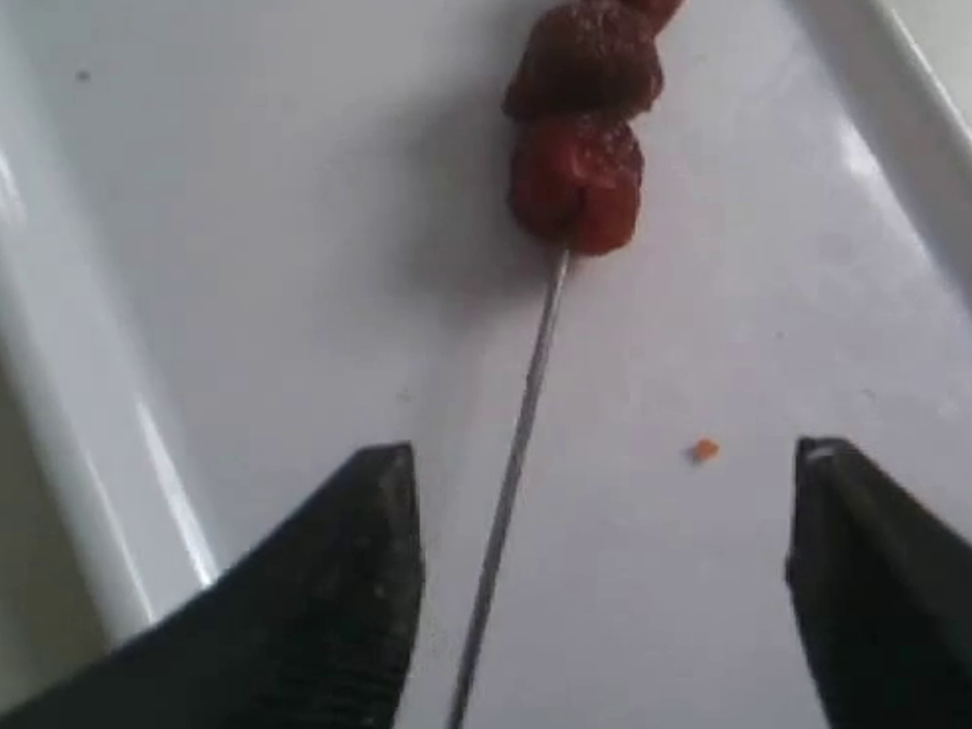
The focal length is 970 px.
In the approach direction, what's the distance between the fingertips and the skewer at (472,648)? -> 0.030 meters.
